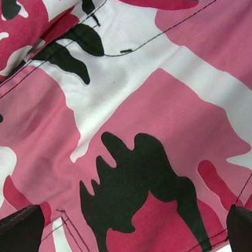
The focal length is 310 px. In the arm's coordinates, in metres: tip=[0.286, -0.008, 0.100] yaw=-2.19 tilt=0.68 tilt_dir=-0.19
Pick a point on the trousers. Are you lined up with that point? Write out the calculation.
Trousers: at (144, 140)
Going straight down, the gripper lands at: (172, 171)
Error right in the image ~ -0.021 m
Error up in the image ~ 0.022 m
Image right, in the arm's axes = (cos(yaw), sin(yaw)) = (cos(-2.19), sin(-2.19)) = (-0.580, -0.814)
Image up, in the arm's axes = (-sin(yaw), cos(yaw)) = (0.814, -0.580)
Move = error right * image right + error up * image up = -0.021 * (-0.580, -0.814) + 0.022 * (0.814, -0.580) = (0.030, 0.004) m
New position = tip + move = (0.286, -0.008) + (0.030, 0.004) = (0.316, -0.004) m
Distance to move = sqrt(0.030**2 + 0.004**2) = 0.030 m
Lined up (within 0.02 m)? 0.030 >= 0.02, so no
